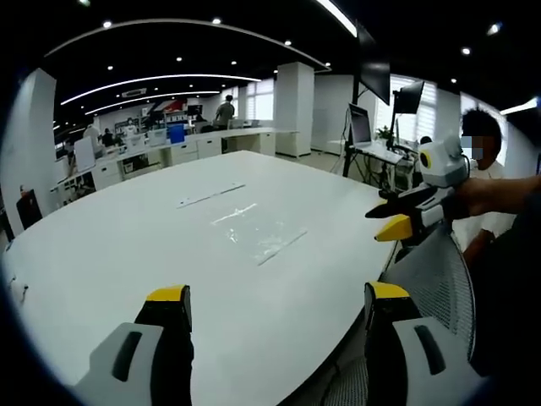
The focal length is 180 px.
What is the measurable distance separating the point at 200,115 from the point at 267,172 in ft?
13.582

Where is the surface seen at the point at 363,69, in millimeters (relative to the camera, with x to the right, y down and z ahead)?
(445, -678, 628)

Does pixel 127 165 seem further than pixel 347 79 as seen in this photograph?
No

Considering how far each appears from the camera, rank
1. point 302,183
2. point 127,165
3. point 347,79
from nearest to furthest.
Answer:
point 302,183
point 127,165
point 347,79

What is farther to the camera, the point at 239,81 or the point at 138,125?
the point at 239,81

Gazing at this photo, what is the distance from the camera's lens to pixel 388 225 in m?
0.196

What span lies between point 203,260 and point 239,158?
3.007 ft

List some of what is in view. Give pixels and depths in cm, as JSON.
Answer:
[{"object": "large white table", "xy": [127, 254], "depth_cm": 32.6}, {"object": "thin pale strip", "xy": [210, 197], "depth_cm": 62.2}]

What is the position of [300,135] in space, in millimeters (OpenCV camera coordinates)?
(604, -1663, 4096)

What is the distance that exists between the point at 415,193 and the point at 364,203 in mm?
413

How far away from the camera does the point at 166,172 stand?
0.905 m

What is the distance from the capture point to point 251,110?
523.7 cm

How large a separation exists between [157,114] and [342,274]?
614.6cm

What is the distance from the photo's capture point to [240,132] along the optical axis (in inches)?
117.69

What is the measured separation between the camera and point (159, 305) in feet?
0.227

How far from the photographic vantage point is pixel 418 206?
0.601 feet

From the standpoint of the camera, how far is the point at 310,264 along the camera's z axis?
360 millimetres

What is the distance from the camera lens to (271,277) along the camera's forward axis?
1.070 feet
